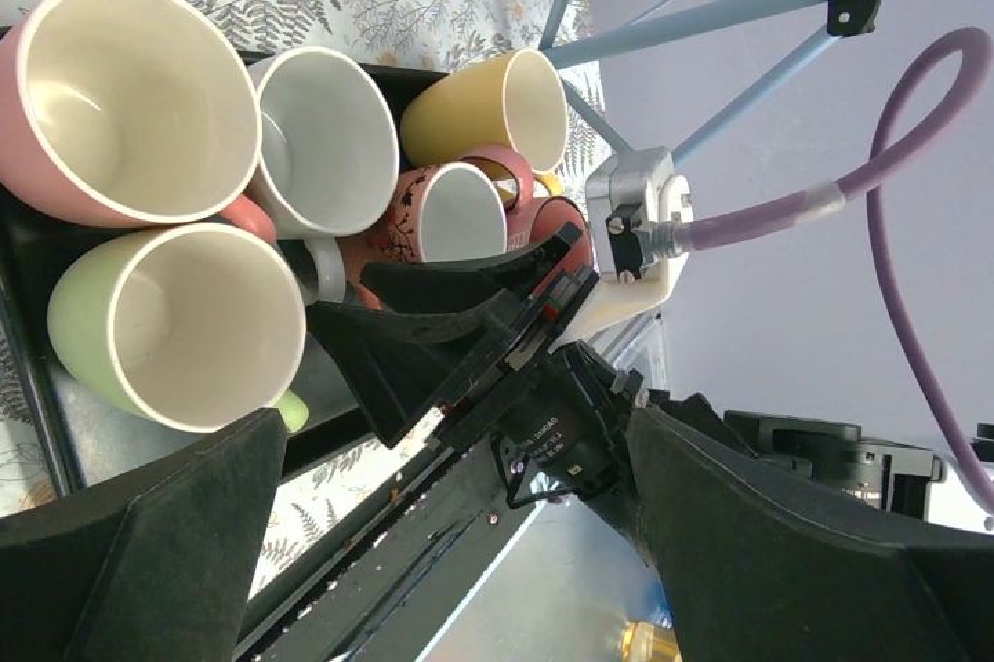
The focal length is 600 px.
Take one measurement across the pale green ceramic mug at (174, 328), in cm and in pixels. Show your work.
True size ≈ 10.1 cm
Edge pixels: (49, 330), (304, 326)
Size in pixels = √((304 − 49)² + (330 − 326)²) = 255 px
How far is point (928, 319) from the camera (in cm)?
66.6
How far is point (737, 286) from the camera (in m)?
0.776
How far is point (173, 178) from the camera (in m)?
0.254
